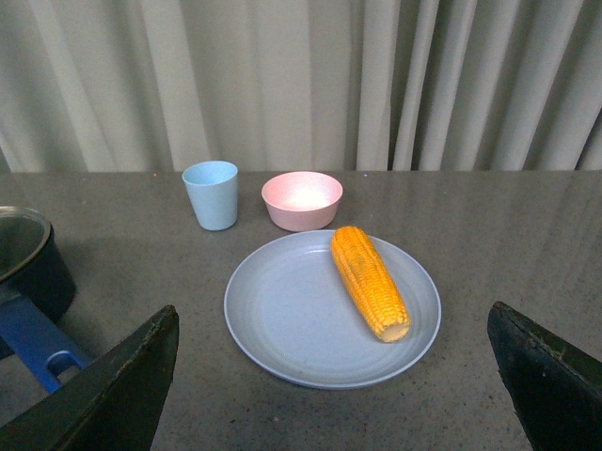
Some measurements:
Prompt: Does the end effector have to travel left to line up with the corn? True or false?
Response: false

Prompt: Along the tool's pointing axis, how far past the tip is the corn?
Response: about 233 mm

